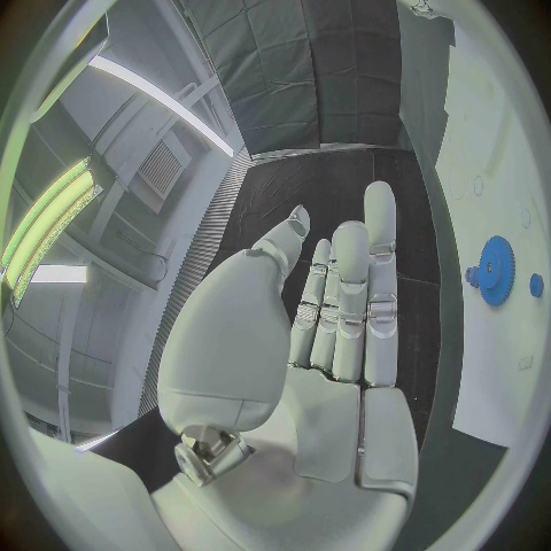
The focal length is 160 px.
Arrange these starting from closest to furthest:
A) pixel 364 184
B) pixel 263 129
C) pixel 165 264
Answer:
pixel 364 184, pixel 263 129, pixel 165 264

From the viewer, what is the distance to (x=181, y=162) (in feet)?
4.64

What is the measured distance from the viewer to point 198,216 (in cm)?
130.2

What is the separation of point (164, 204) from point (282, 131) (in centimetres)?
138.8

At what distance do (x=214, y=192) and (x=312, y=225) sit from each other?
1066 mm

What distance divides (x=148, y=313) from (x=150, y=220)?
79.3 centimetres

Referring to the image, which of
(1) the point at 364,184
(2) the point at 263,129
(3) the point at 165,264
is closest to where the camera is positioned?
(1) the point at 364,184

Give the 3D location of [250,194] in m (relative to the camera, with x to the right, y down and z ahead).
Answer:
(-0.205, -0.499, 1.098)

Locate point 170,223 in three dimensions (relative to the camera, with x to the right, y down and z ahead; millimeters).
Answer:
(-1132, -457, 1373)

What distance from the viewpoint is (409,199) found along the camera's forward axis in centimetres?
66.3

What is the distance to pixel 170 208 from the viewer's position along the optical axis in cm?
141.5

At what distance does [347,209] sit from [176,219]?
61.27 inches

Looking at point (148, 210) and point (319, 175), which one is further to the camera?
point (148, 210)

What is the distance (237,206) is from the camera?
43.94 inches

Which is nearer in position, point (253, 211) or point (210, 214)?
point (253, 211)

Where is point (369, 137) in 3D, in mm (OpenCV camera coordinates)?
(648, -802, 830)

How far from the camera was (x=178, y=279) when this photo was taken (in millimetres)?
1117

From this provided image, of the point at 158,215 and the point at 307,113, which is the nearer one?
the point at 307,113

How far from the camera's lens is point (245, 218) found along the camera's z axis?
102.7cm

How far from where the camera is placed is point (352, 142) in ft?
2.99

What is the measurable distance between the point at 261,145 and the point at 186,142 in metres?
1.12

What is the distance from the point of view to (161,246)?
1302 millimetres

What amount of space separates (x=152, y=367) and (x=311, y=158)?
1.74m
